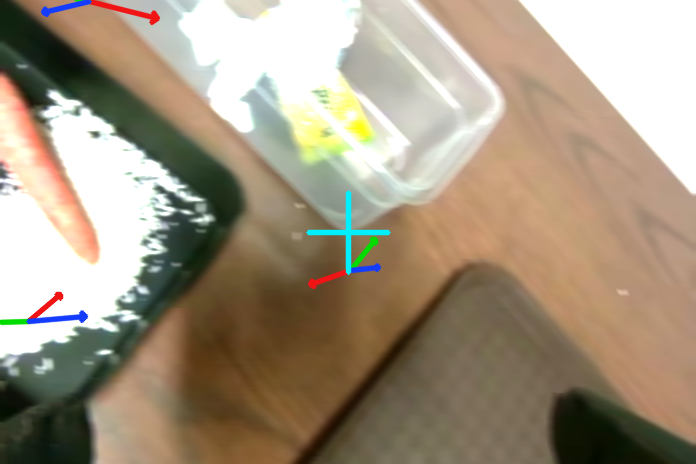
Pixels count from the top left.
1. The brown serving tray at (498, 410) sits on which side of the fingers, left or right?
right
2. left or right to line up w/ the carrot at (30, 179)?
left
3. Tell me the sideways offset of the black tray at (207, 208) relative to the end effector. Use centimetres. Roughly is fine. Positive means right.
-8
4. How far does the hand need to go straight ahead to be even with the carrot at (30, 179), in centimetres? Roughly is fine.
21
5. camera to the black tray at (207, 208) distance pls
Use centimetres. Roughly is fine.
35
